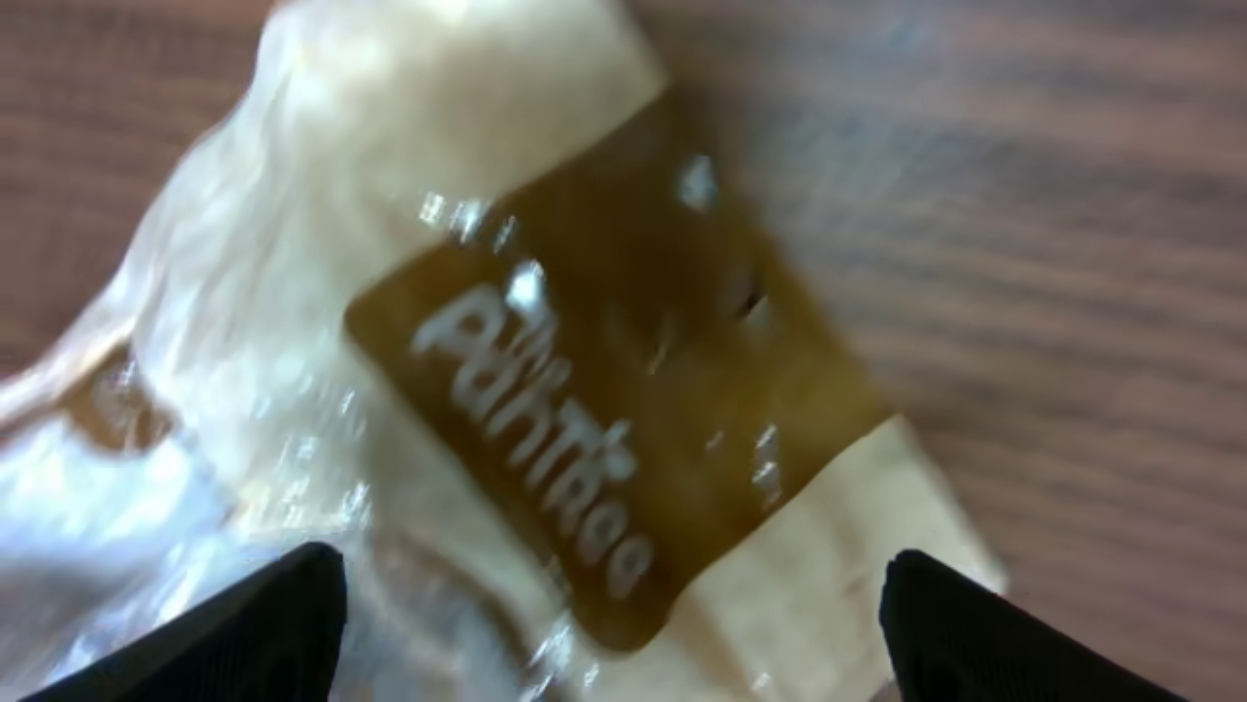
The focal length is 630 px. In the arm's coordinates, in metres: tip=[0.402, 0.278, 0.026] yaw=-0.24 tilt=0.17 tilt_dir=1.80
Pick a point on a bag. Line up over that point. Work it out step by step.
Bag: at (587, 392)
Going straight down, the gripper lands at: (627, 504)
Gap right in the image ≈ -0.007 m
Gap up in the image ≈ 0.022 m
Image right, in the arm's axes = (cos(yaw), sin(yaw)) = (cos(-0.24), sin(-0.24)) = (0.971, -0.238)
Image up, in the arm's axes = (-sin(yaw), cos(yaw)) = (0.238, 0.971)
Move = gap right × image right + gap up × image up = -0.007 × (0.971, -0.238) + 0.022 × (0.238, 0.971) = (-0.002, 0.023) m
New position = tip + move = (0.402, 0.278) + (-0.002, 0.023) = (0.400, 0.301) m
Length of the move = √((-0.002)² + 0.023²) = 0.023 m
Lined up before the move (within 0.02 m)? 0.023 ≥ 0.02, so no
